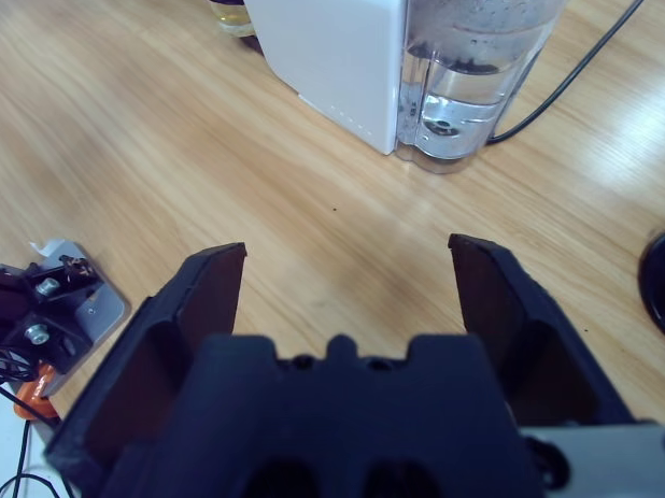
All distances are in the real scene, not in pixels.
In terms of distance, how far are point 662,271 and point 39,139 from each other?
649mm

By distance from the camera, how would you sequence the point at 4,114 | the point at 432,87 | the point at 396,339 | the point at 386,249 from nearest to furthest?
the point at 432,87, the point at 396,339, the point at 386,249, the point at 4,114

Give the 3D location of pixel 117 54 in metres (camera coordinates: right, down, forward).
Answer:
(-0.272, -0.247, 0.413)

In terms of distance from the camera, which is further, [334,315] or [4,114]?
[4,114]

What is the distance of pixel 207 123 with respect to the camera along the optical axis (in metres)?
0.359

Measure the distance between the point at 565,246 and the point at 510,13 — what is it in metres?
0.194

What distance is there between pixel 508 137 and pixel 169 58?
0.397 meters

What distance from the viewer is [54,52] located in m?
0.435

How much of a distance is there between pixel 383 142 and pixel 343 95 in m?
0.054

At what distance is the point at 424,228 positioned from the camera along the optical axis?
288 millimetres

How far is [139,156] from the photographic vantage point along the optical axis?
0.356m

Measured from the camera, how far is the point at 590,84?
311 mm

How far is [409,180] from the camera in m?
0.305

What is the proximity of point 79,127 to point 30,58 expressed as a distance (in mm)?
179

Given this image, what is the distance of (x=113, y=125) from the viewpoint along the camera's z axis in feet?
1.233

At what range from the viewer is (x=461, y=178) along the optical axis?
299 mm

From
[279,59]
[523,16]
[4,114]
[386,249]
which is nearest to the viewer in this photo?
[523,16]

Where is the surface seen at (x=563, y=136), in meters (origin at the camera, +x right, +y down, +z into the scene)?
(0.218, -0.107, 0.298)

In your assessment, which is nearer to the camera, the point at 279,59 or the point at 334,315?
the point at 334,315

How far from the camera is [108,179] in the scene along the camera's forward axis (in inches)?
13.87

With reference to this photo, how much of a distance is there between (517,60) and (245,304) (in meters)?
0.267

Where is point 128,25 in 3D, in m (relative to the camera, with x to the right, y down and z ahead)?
(-0.269, -0.295, 0.429)

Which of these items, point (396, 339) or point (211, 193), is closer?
point (396, 339)
